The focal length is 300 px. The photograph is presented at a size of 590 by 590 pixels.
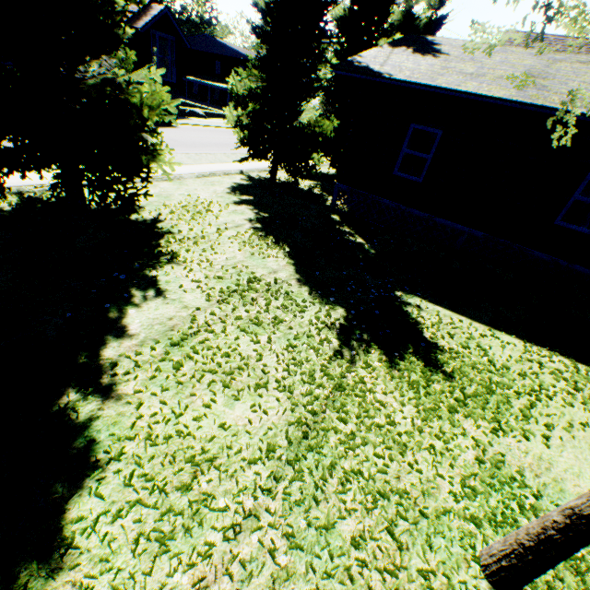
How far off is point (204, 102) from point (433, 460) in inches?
2400

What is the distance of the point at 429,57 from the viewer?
9977mm

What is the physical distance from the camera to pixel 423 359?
5.32 meters

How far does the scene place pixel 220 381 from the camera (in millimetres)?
4082

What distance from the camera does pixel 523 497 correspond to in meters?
3.59

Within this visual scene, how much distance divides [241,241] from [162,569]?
6.59 metres

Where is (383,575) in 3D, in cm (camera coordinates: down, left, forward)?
(257, -82, 271)

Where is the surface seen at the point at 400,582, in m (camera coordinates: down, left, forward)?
(2.58, -0.95, 2.65)

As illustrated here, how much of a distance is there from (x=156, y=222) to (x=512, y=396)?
871 centimetres

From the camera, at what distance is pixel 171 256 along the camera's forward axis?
21.2 feet

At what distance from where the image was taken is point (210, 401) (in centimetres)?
382

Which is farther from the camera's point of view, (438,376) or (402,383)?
(438,376)

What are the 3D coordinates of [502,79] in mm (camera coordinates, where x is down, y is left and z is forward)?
(-6083, -5874, 8336)

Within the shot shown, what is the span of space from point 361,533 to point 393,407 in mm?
1758

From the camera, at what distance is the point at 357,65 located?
9.17m

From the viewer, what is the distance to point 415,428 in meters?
4.11

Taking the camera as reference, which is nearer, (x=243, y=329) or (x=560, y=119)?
(x=243, y=329)

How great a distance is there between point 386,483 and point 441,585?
0.90 metres

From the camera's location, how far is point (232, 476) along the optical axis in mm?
3137

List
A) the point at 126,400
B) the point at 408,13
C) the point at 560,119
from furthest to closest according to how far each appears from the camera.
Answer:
1. the point at 408,13
2. the point at 560,119
3. the point at 126,400

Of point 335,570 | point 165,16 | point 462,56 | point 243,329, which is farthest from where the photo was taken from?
point 165,16

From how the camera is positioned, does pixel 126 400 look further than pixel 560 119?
No

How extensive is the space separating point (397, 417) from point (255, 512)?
7.56ft
